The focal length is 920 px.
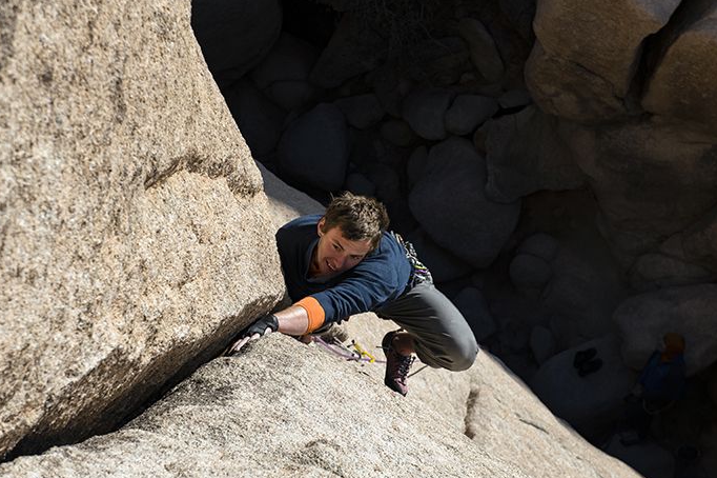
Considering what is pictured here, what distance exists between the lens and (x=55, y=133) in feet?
5.24

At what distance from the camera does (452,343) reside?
131 inches

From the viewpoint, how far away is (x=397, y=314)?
10.8ft

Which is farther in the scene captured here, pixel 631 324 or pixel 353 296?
pixel 631 324

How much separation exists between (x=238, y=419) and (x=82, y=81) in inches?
31.4

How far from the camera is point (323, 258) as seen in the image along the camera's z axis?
9.28ft

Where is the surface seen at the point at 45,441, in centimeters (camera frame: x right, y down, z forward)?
(-60, 39, 176)

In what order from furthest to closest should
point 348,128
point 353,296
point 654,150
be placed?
point 348,128 → point 654,150 → point 353,296

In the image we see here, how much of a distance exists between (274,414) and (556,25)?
14.0 ft

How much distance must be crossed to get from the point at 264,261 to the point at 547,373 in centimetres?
512

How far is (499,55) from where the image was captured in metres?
7.41

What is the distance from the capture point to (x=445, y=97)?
7799 millimetres

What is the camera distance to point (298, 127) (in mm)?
8119

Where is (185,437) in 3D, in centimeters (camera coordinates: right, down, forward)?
(-36, 41, 188)

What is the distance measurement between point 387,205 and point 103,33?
21.7ft

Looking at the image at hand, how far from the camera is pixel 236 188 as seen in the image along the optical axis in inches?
99.7

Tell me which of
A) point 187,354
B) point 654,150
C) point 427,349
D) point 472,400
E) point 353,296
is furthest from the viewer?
point 654,150

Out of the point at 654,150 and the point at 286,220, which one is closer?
the point at 286,220

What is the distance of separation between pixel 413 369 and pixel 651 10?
266 cm

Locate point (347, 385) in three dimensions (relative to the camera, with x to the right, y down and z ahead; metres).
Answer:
(-0.03, 0.40, 2.50)

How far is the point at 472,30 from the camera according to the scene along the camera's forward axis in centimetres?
749

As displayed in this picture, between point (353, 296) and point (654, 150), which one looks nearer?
point (353, 296)

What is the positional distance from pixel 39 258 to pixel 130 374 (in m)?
0.42
